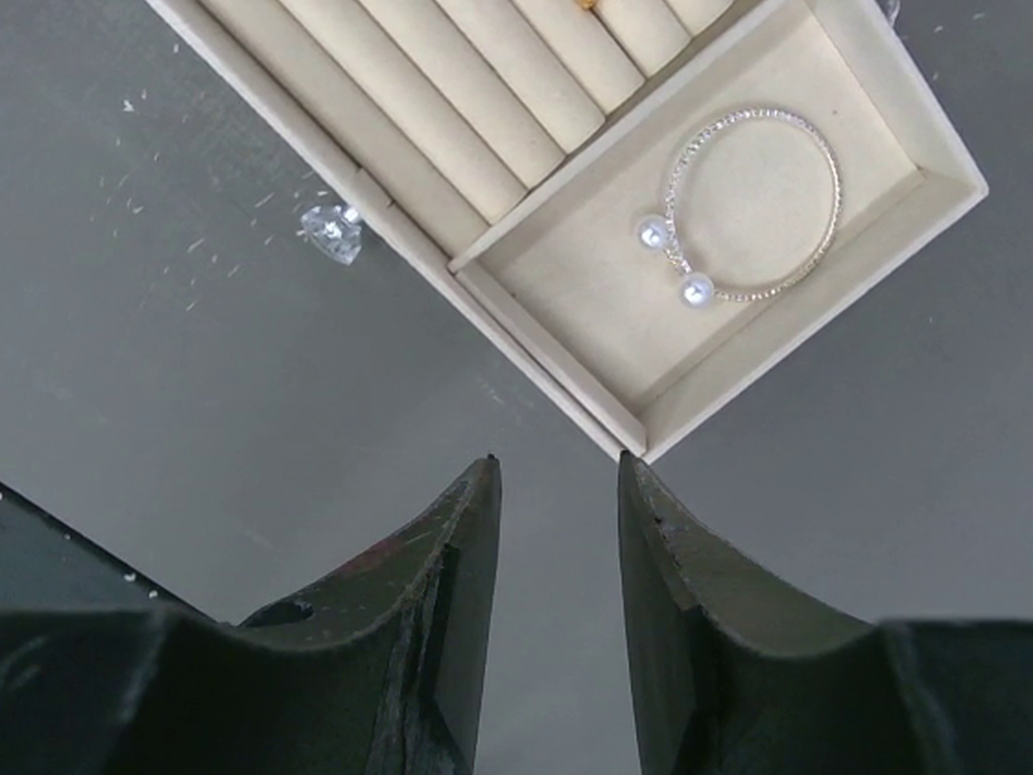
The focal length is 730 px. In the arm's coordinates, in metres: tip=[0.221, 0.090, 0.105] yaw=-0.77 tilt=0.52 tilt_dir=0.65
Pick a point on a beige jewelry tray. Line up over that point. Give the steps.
Beige jewelry tray: pixel (559, 285)
Spot straight below the gripper: (541, 360)
Error right in the image ≈ 0.007 m
Error up in the image ≈ 0.018 m
Image right, in the arm's axes = (cos(yaw), sin(yaw)) = (cos(-0.77), sin(-0.77)) = (0.718, -0.696)
Image up, in the arm's axes = (-sin(yaw), cos(yaw)) = (0.696, 0.718)
Move = error right × image right + error up × image up = 0.007 × (0.718, -0.696) + 0.018 × (0.696, 0.718) = (0.018, 0.008) m
Goal = tip + move = (0.221, 0.090) + (0.018, 0.008) = (0.239, 0.098) m
Length of the move = √(0.018² + 0.008²) = 0.01970 m
Lined up before the move (within 0.02 m)? 0.01970 < 0.02, so yes
